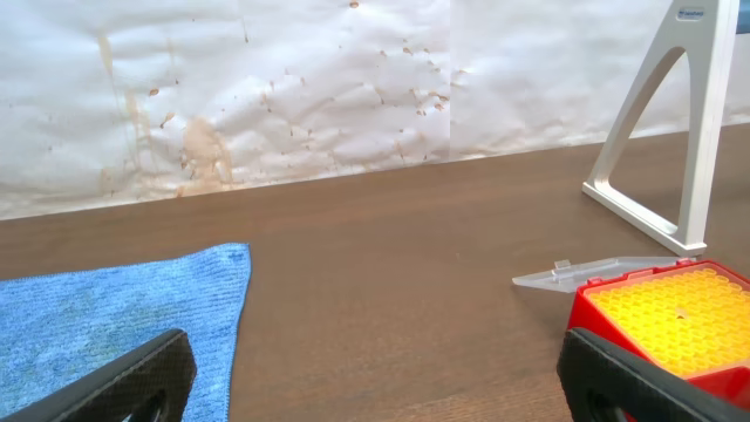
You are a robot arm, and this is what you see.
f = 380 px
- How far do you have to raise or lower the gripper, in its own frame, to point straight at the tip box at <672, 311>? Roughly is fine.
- Down: 10 centimetres
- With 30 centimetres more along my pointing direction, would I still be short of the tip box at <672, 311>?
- No
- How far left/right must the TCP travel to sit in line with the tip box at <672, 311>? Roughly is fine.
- Right: 20 centimetres
